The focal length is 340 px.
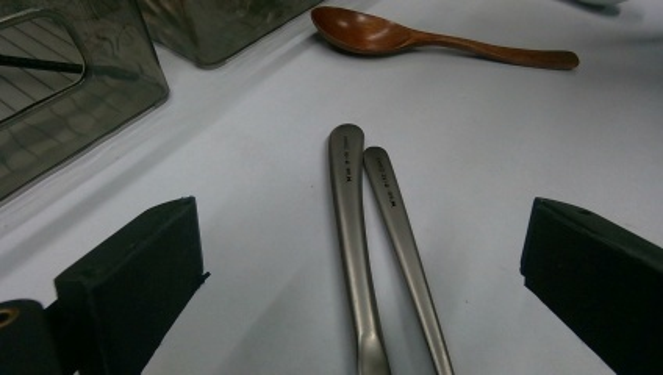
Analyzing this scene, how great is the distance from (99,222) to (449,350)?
14.7 centimetres

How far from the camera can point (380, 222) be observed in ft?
0.49

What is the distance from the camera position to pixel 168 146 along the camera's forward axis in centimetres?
16.8

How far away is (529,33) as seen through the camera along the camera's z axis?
26.0 centimetres

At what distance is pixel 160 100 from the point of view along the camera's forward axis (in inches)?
7.23

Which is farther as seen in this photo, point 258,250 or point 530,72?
point 530,72

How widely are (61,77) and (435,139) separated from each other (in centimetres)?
21.1

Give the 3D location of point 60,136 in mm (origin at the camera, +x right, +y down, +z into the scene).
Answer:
(-120, -23, 148)

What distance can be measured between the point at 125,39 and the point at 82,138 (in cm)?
5.0

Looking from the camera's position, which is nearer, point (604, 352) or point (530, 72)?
point (604, 352)

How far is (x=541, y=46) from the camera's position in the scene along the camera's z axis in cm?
25.1

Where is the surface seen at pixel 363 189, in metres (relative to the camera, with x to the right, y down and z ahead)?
(0.015, 0.001, 0.160)

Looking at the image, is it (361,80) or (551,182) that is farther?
(361,80)

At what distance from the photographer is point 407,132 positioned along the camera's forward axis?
0.18 metres

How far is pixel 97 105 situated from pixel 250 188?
0.08 metres

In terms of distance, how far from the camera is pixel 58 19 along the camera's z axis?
126 millimetres

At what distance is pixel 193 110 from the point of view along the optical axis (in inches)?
7.24

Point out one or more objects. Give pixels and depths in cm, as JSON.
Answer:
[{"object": "wooden spoon", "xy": [437, 42], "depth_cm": 22.4}]
